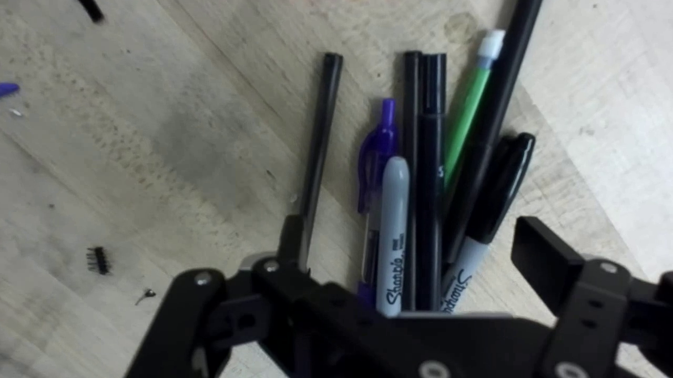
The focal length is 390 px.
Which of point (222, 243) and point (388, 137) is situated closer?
point (388, 137)

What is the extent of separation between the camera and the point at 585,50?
154 mm

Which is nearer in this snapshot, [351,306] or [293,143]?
[351,306]

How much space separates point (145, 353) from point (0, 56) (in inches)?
6.07

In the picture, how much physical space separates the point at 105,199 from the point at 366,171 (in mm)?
123

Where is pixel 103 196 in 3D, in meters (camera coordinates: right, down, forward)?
(-0.110, 0.003, 0.180)

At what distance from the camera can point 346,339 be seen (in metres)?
0.080

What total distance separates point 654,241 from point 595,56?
0.096 metres

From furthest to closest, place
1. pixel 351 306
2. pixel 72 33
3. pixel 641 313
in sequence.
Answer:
pixel 72 33 → pixel 641 313 → pixel 351 306

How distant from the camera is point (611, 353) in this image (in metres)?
0.075

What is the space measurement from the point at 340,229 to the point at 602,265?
0.342 ft

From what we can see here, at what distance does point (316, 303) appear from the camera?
0.298 ft

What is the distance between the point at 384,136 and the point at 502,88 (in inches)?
1.95

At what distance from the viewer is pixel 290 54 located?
15.7cm

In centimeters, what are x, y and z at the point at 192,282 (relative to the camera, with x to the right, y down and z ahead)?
(-4.0, 2.5, 10.4)

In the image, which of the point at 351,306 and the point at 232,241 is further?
the point at 232,241

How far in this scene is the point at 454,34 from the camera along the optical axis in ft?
0.502

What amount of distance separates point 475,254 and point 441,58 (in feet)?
0.286

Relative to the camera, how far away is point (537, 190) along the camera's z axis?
0.577 feet

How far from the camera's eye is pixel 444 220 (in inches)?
6.83

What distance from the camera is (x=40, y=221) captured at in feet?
0.609

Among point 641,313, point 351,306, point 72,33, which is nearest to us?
point 351,306

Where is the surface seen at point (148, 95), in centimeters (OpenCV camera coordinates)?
(-8.1, -4.0, 16.4)
